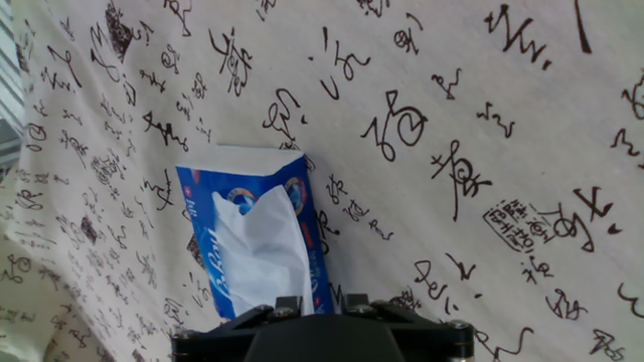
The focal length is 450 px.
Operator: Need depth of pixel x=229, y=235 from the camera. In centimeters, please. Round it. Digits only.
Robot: 31
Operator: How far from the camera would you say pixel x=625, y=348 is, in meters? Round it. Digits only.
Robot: 0.24
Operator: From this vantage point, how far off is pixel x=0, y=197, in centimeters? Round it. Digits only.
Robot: 60
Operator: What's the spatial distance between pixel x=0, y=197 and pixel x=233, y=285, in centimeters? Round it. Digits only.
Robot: 45
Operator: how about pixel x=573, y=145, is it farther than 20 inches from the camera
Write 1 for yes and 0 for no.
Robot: 0
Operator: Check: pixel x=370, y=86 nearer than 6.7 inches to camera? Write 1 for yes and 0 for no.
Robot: 0
